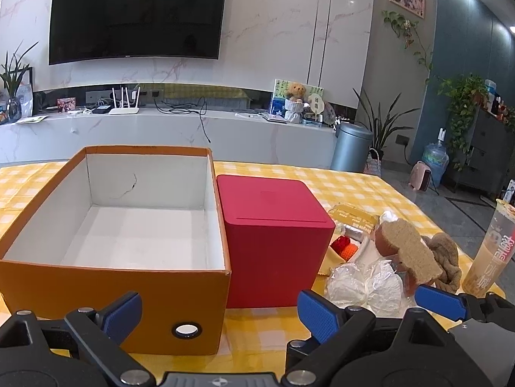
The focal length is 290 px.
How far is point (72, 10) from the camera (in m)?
1.213
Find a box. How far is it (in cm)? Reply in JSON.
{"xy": [280, 231], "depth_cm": 26.3}
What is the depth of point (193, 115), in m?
1.632
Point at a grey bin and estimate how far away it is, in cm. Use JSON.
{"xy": [354, 141], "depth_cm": 158.3}
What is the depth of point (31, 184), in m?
0.540
